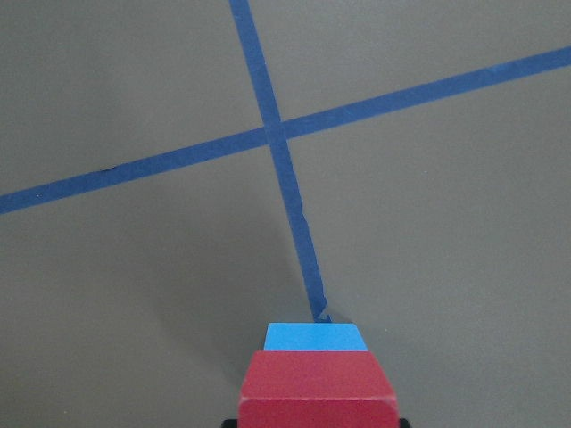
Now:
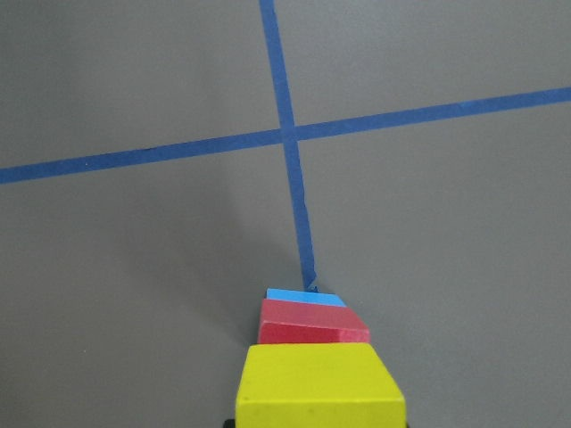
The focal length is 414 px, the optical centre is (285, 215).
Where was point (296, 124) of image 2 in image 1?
[283, 119]
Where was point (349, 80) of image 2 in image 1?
[344, 55]
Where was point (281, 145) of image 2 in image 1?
[267, 147]
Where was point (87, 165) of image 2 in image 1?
[39, 197]
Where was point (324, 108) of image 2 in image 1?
[316, 94]
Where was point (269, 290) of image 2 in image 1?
[271, 325]
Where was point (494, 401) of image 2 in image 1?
out of view
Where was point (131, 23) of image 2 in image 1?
[69, 19]
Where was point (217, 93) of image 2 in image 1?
[181, 91]
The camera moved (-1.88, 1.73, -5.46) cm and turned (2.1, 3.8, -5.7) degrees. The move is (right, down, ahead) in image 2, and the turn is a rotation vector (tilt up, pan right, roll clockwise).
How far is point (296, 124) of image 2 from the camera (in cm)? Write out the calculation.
Match in image 1: (283, 119)
Lens distortion: small
Corrected for the turn = (283, 119) rotated by (-2.1, -3.8, 5.7) degrees = (264, 134)
Parallax in x = 264 - 296 = -32 px
Pixels from centre = 264 - 285 = -21 px
Depth = (focal length * move right - pixels from centre * move ahead) / parallax = (414 * (-1.88) - (-21) * (-5.46)) / (-32) = (-778.32 - 114.66) / (-32) = -892.98 / (-32) = 27.9 cm
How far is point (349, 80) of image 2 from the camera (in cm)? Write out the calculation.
Match in image 1: (344, 55)
Lens distortion: small
Corrected for the turn = (344, 55) rotated by (-2.1, -3.8, 5.7) degrees = (330, 79)
Parallax in x = 330 - 349 = -19 px
Pixels from centre = 330 - 285 = 45 px
Depth = (focal length * move right - pixels from centre * move ahead) / parallax = (414 * (-1.88) - 45 * (-5.46)) / (-19) = (-778.32 - (-245.7)) / (-19) = -532.62 / (-19) = 28.0 cm
